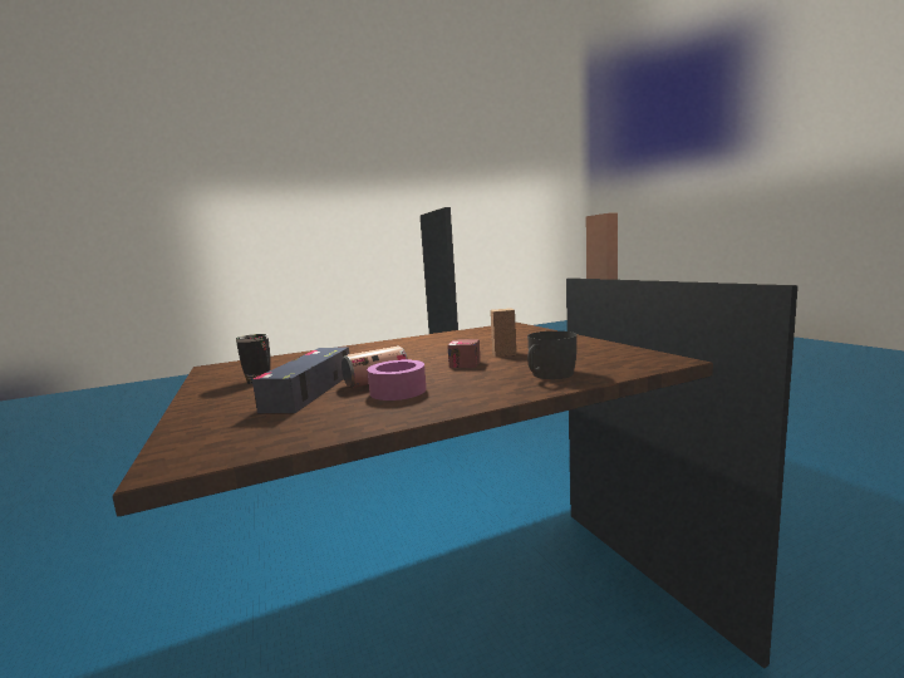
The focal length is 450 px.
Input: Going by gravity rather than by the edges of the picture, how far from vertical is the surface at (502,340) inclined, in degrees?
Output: 0
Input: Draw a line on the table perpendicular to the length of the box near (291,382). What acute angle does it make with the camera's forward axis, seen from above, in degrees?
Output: 80
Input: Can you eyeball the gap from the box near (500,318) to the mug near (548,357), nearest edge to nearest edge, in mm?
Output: 139
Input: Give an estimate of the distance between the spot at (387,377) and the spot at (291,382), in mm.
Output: 159
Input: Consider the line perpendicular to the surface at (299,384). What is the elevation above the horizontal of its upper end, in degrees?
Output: 0
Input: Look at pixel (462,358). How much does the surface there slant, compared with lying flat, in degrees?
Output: 90
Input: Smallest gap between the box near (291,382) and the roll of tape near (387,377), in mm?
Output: 93
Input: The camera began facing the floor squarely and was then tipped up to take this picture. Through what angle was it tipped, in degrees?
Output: 79
